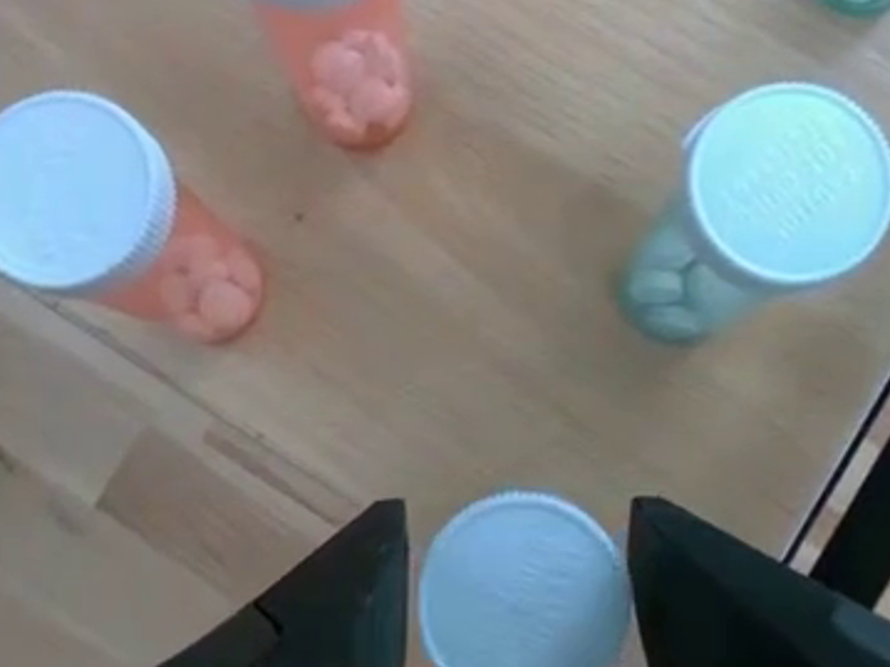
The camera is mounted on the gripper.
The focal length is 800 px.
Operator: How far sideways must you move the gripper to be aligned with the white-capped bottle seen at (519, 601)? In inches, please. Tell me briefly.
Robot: 0.1 in left or so.
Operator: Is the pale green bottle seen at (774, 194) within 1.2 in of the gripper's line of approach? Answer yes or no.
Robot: No
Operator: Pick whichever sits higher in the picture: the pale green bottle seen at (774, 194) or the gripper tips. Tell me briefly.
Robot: In the picture, the pale green bottle seen at (774, 194) appears higher than the gripper tips.
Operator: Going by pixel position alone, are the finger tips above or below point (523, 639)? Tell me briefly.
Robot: In the image, the finger tips are above point (523, 639).
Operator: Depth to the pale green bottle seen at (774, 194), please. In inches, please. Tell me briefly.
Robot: Depth: 3.9 in.
